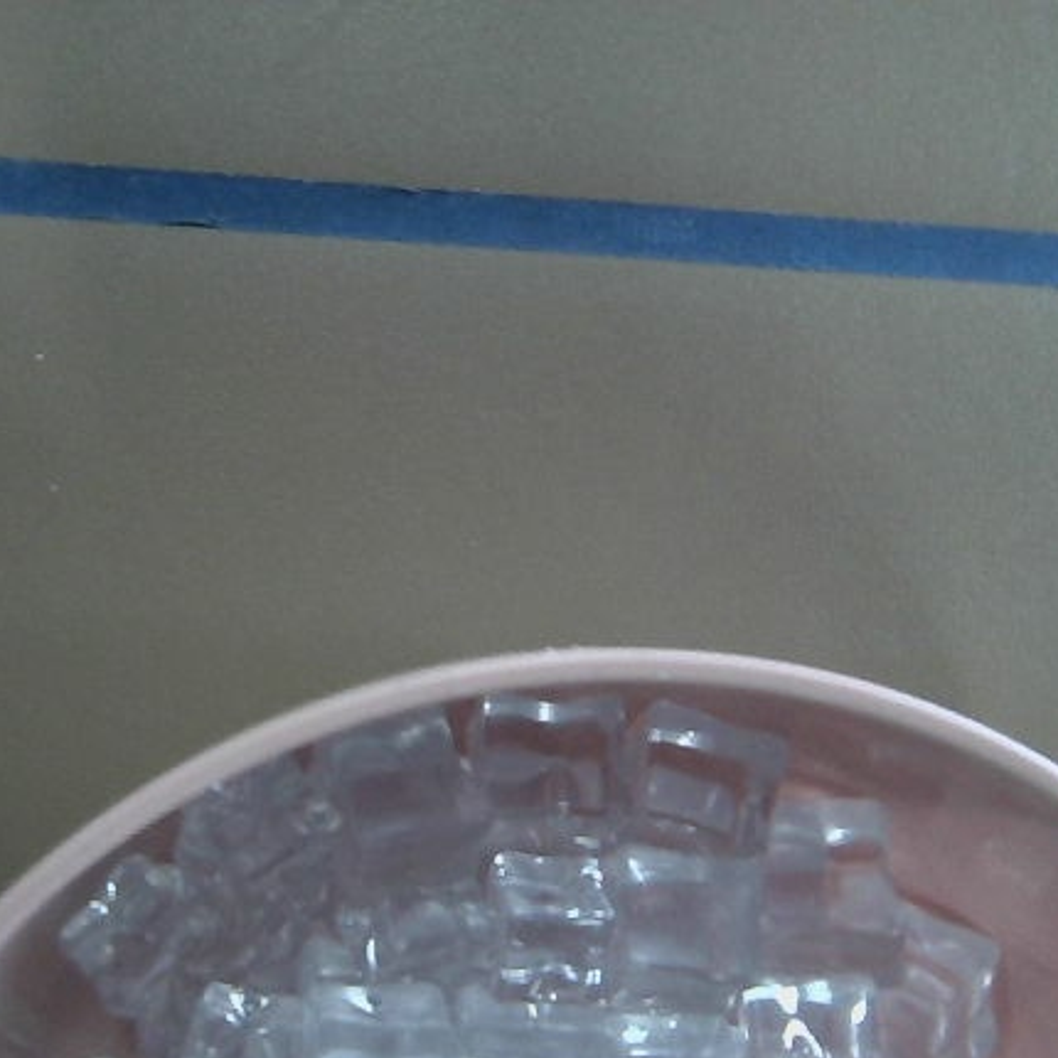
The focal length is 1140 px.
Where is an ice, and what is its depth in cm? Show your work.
Position in the image: (707, 773)
Edges: (624, 762), (768, 802)
Apparent size = sqrt((768 - 624)^2 + (802 - 762)^2) = 149 px
Physical size ≈ 2.4 cm
Distance from the camera = focal length * physical size / apparent size = 1140 * 2.4 / 149 = 18.4 cm
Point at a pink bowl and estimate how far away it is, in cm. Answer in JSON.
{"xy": [1007, 842], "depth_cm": 16.1}
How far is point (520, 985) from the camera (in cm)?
18.5
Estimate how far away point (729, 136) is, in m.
0.216
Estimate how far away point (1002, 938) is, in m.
0.184
